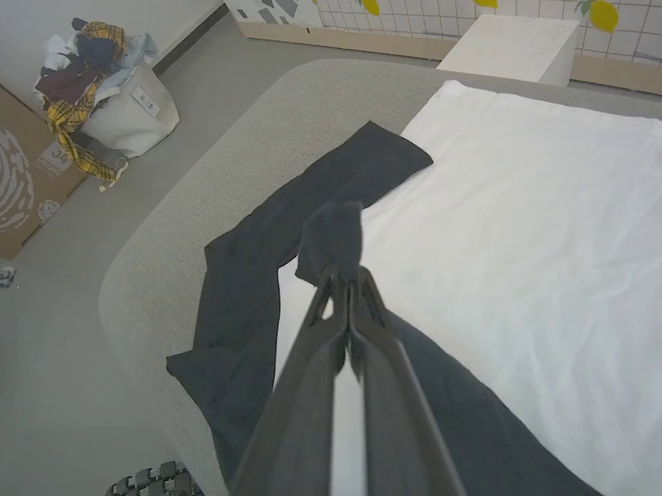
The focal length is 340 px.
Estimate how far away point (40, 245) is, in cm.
145.8
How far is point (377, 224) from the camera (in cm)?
30.0
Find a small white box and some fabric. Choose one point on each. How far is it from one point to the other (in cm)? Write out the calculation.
Small white box: at (512, 47), depth ~ 67.6 cm
Fabric: at (223, 372), depth ~ 28.3 cm
Gap across the image ~ 67.4 cm
Depth gap = 67.6 - 28.3 = 39.3 cm
Total distance = sqrt(gap across the image**2 + depth gap**2) = sqrt(67.4**2 + 39.3**2) = 78.0 cm
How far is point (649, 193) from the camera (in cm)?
23.5
